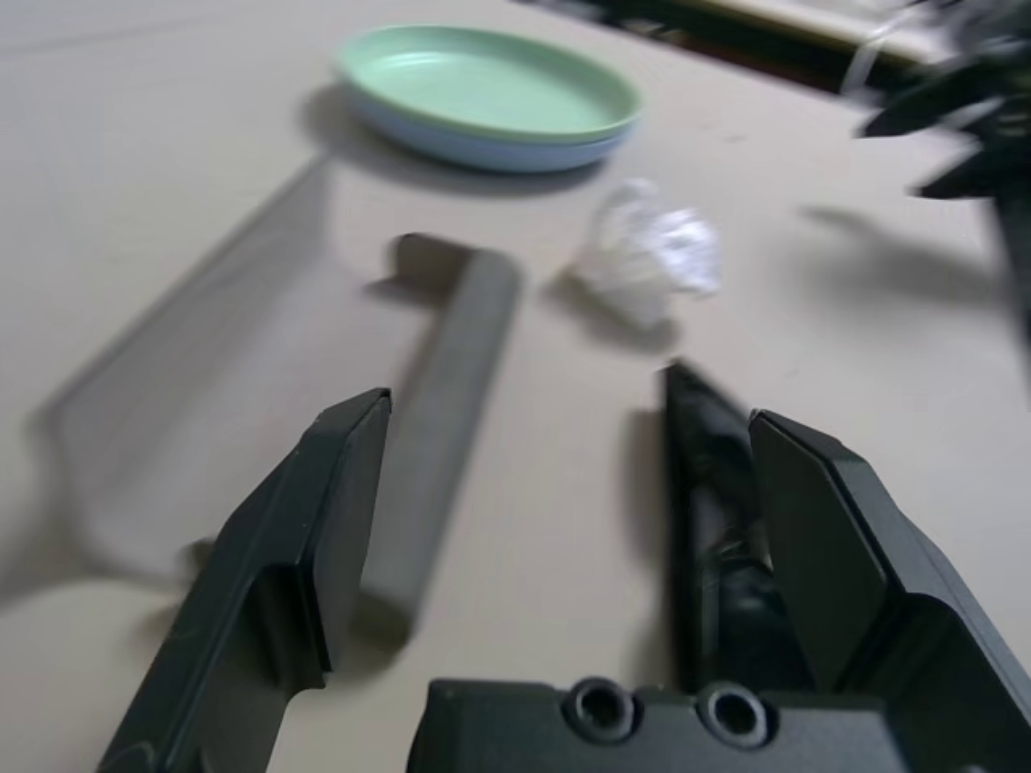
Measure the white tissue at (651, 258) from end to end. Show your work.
Physical span: about 5.5 cm
Edge pixels: (595, 216), (694, 291)
Apparent span = sqrt((694 - 595)^2 + (291 - 216)^2) = 124 px
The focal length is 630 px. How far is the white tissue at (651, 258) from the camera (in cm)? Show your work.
Distance from the camera = focal length * physical span / apparent span = 630 * 5.5 / 124 = 27.9 cm
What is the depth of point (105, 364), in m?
0.137
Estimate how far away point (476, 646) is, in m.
0.164
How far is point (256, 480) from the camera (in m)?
0.187
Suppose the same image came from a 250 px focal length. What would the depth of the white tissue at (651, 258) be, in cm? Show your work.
Distance from the camera = focal length * physical span / apparent span = 250 * 5.5 / 124 = 11.1 cm
